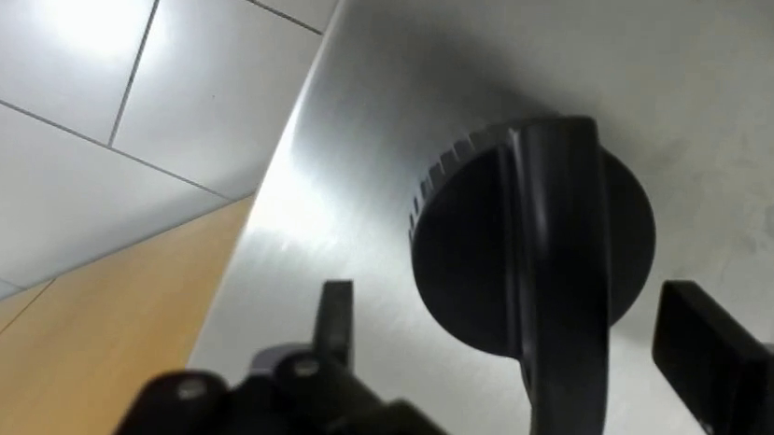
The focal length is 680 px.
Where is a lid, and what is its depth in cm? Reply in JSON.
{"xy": [562, 274], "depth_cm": 14.9}
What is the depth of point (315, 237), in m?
0.22
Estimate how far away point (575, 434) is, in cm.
15.7
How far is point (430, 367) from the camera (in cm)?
23.9
